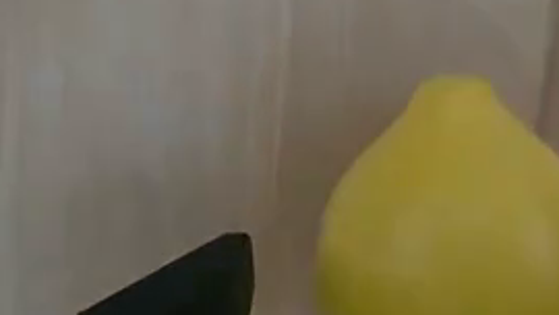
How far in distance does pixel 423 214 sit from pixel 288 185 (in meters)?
0.04

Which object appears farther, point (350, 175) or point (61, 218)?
point (61, 218)

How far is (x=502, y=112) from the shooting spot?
89mm

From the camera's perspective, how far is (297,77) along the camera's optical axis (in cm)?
11.7

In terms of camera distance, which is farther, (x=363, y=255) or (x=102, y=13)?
(x=102, y=13)

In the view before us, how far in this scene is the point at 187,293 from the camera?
8.6cm

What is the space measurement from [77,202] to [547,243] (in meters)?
0.08

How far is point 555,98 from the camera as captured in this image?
116mm

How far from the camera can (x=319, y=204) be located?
119mm

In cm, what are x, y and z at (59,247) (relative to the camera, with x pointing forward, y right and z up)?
(12.0, -3.6, -1.5)

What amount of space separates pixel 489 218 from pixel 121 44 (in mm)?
68

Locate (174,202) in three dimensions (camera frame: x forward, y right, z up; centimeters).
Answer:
(11.9, -1.7, -0.8)

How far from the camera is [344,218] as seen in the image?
0.09 m

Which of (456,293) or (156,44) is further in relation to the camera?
(156,44)

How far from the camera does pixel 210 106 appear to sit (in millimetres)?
118

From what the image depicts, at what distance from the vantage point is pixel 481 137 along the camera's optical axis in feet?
0.28

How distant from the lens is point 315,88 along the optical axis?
0.12 metres

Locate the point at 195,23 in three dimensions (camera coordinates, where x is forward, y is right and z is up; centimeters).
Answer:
(11.6, -1.4, 2.2)
